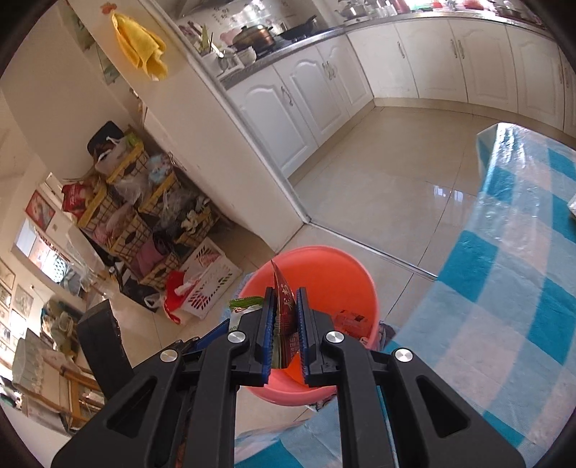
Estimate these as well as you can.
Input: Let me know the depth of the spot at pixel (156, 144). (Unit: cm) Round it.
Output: 103 cm.
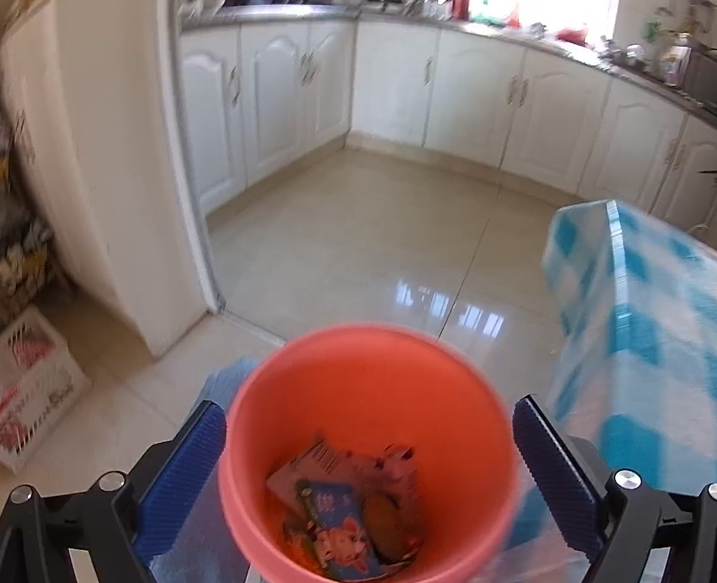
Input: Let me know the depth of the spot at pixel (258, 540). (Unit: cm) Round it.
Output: 17 cm.
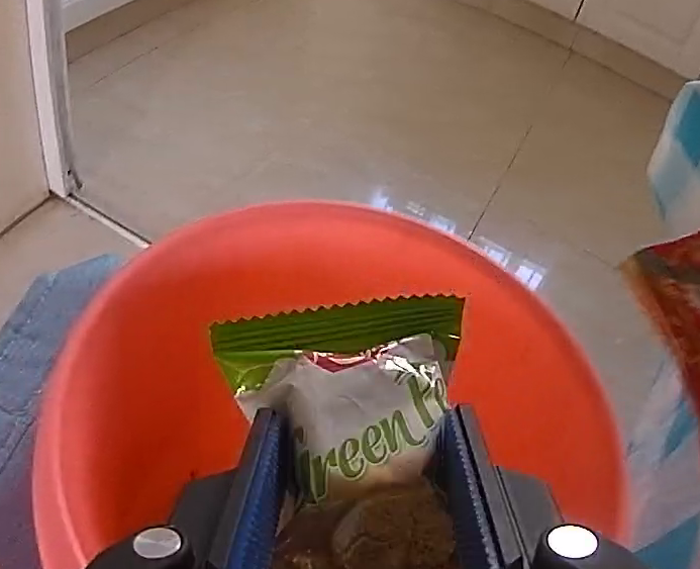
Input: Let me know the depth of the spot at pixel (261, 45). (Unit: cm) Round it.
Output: 134 cm.
